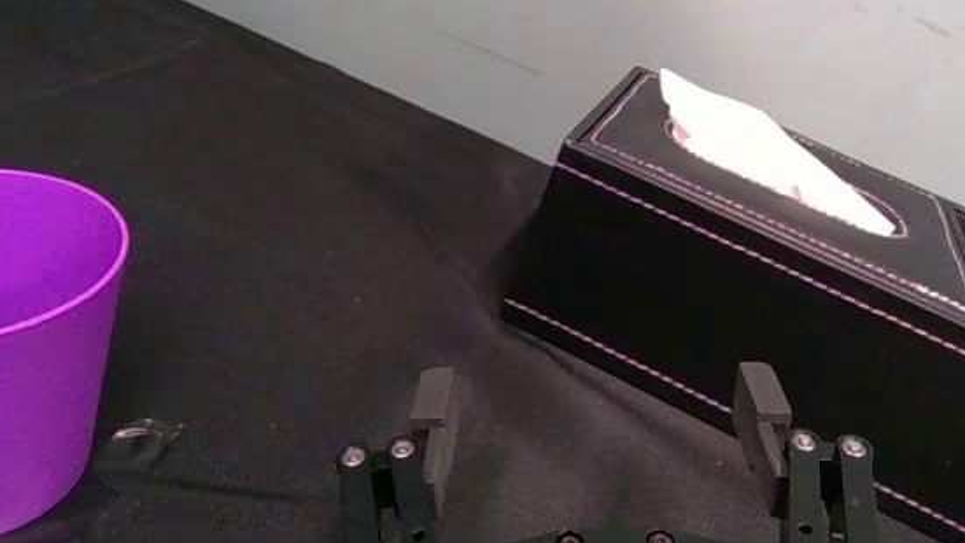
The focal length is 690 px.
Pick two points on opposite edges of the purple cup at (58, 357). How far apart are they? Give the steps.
Real span ≈ 8.9 cm
Edges: (58, 179), (58, 500)
Span in the image = 500 - 179 = 321 px
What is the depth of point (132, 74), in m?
0.389
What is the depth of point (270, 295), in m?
0.283
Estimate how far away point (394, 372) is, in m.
0.269
